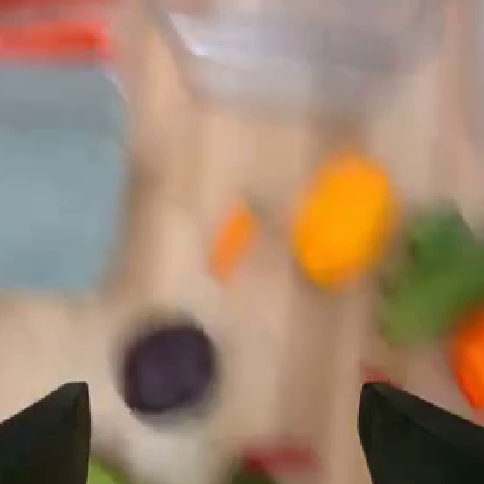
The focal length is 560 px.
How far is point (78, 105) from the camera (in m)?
0.370
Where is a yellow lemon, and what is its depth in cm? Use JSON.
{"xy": [345, 215], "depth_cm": 32.7}
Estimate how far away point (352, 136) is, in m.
0.383
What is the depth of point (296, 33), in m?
0.395
